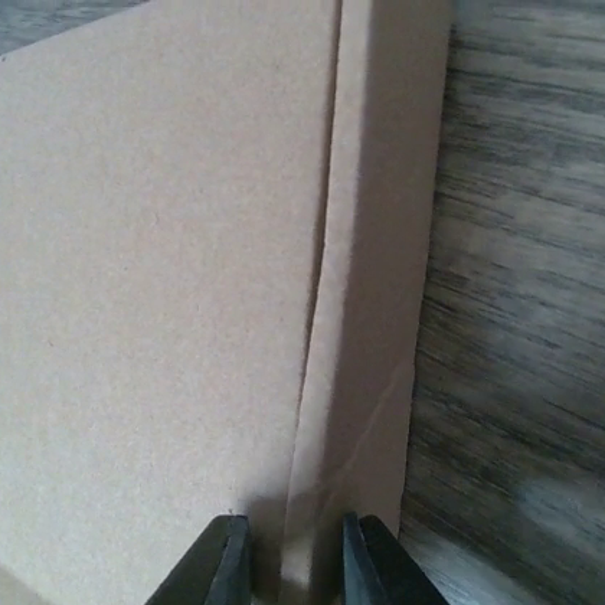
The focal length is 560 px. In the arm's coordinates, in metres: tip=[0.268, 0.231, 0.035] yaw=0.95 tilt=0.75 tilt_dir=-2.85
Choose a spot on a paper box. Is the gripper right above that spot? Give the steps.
Paper box: at (153, 216)
Going straight down, the gripper lands at: (296, 548)
Error right in the image ≈ -0.030 m
Error up in the image ≈ 0.059 m
Image right, in the arm's axes = (cos(yaw), sin(yaw)) = (cos(0.95), sin(0.95)) = (0.582, 0.813)
Image up, in the arm's axes = (-sin(yaw), cos(yaw)) = (-0.813, 0.582)
Move = error right * image right + error up * image up = -0.030 * (0.582, 0.813) + 0.059 * (-0.813, 0.582) = (-0.065, 0.010) m
New position = tip + move = (0.268, 0.231) + (-0.065, 0.010) = (0.203, 0.241) m
Distance to move = sqrt((-0.065)^2 + 0.010^2) = 0.066 m
Lined up (within 0.02 m)? 0.066 >= 0.02, so no
